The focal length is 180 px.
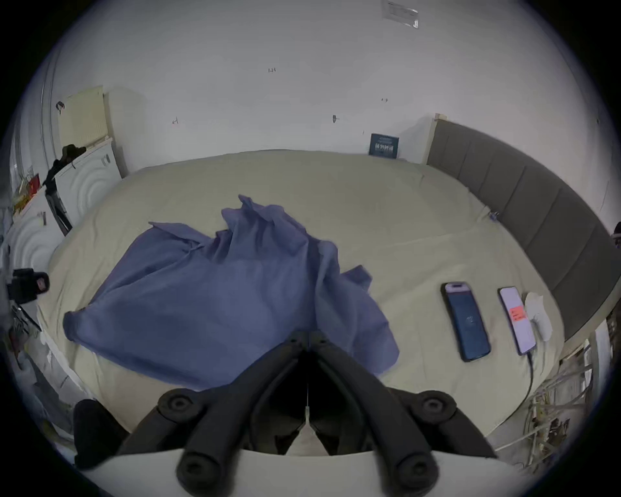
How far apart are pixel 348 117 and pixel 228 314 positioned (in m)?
1.050

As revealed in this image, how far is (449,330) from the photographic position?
0.218 m

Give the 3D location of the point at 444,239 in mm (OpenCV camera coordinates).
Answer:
(317, -23, 360)

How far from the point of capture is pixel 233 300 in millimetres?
237

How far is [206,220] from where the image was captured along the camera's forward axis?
0.388 m

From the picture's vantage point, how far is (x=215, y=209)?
1.393 feet

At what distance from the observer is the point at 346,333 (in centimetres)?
19.0

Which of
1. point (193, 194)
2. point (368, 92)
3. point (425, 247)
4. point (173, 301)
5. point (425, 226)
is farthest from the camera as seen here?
point (368, 92)

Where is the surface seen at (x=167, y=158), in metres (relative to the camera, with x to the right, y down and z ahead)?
(-0.984, -0.617, 0.904)

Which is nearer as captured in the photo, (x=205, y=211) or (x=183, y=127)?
(x=205, y=211)

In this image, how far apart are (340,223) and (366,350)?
10.48 inches

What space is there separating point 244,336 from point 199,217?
0.330 m

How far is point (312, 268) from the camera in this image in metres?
0.267

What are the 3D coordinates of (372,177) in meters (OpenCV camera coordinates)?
(0.220, -0.256, 0.606)

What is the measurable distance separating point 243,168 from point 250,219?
44.9cm

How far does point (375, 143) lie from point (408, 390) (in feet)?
3.669

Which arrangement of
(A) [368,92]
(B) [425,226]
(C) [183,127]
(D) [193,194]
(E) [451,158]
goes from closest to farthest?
(B) [425,226], (D) [193,194], (E) [451,158], (A) [368,92], (C) [183,127]

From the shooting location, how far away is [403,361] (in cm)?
19.4

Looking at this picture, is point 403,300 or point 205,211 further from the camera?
point 205,211

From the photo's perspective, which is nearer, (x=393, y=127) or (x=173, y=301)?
(x=173, y=301)

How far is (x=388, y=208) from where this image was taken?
1.458 feet

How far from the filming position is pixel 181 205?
1.455ft

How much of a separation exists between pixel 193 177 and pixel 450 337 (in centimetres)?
91.7
